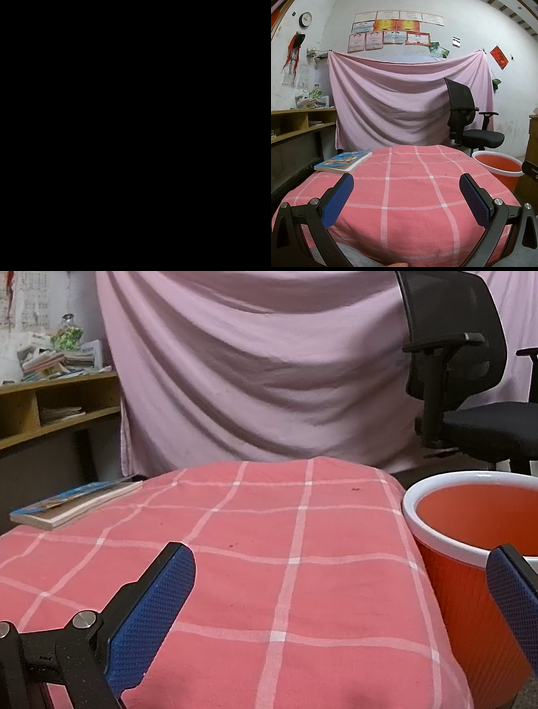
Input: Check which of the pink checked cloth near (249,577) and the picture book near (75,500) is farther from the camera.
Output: picture book
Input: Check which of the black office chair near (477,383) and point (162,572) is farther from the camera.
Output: black office chair near (477,383)
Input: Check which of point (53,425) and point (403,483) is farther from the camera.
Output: point (403,483)
